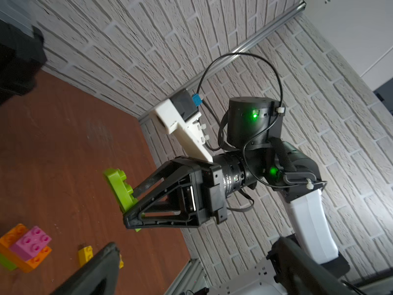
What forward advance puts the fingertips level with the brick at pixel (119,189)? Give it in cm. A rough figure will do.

7cm forward.

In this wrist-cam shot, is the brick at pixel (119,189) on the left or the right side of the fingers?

Easy: left.

